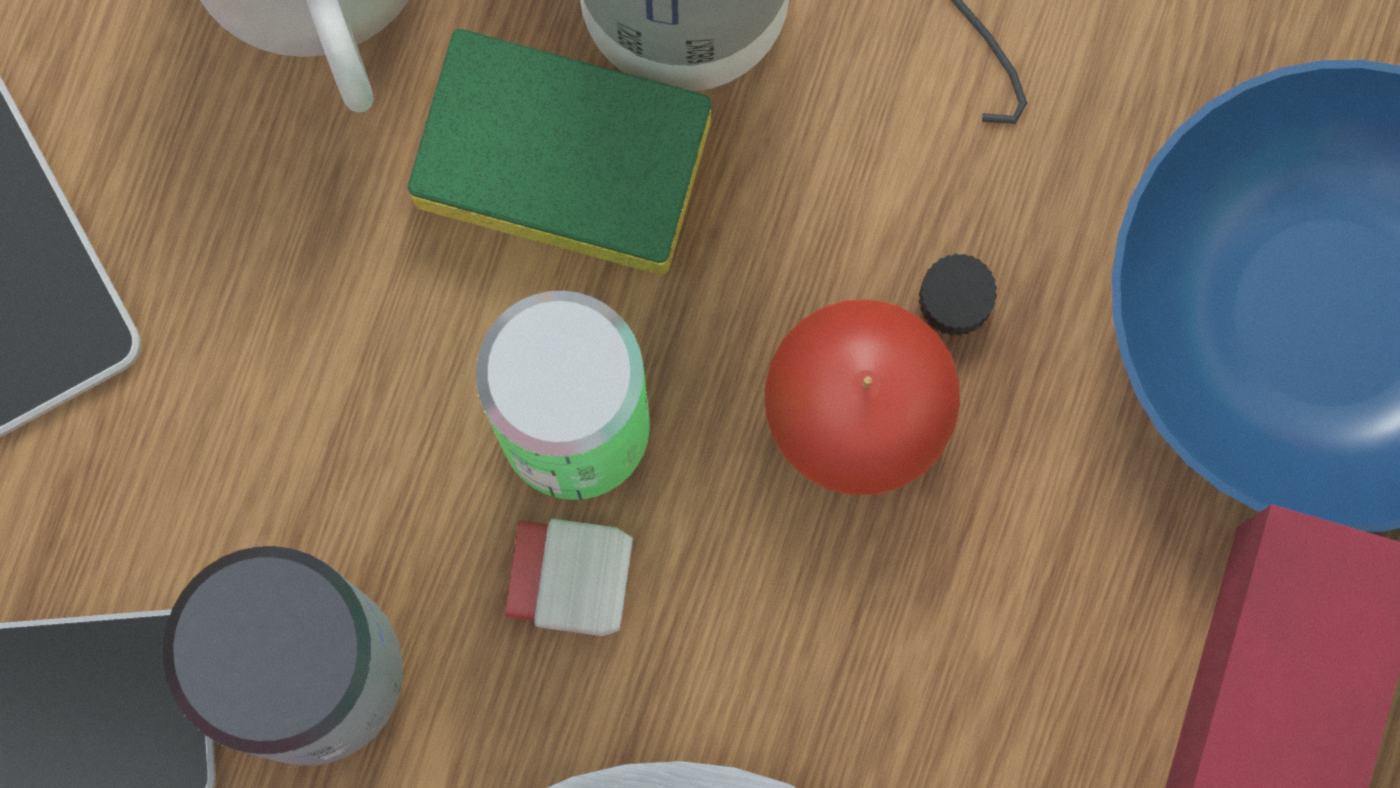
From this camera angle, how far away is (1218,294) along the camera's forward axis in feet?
3.952

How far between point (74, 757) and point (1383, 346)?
0.482 metres

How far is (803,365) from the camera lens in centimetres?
114.9

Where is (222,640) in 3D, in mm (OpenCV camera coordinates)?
(-151, 78, 1070)

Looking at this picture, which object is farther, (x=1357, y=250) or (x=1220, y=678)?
(x=1357, y=250)

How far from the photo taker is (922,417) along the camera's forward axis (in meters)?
1.146

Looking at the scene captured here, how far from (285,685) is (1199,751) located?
302mm

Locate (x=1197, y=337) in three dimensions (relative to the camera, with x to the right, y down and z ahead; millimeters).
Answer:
(176, -20, 1200)

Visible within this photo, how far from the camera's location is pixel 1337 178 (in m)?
1.208

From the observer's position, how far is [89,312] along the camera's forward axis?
1201mm

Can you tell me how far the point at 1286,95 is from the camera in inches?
46.68

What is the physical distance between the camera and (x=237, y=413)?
3.949ft

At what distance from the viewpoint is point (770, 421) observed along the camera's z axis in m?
1.166

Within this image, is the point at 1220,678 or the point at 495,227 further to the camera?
the point at 495,227

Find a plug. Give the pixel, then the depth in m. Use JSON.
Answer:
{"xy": [569, 576], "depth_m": 1.183}

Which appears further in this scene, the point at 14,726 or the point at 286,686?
the point at 14,726

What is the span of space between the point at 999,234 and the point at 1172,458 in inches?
3.96

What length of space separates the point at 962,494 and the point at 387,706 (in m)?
0.216
